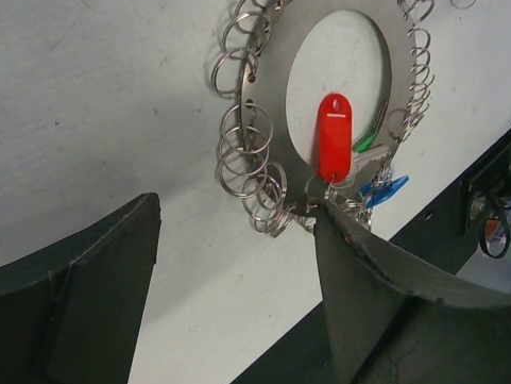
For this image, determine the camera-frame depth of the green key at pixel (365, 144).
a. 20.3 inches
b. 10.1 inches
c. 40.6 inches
b
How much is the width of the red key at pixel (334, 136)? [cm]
1.9 centimeters
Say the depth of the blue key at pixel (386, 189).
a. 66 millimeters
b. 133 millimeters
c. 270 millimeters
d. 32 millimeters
c
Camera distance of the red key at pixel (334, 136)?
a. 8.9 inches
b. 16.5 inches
a
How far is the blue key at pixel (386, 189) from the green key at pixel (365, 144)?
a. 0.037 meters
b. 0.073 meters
a
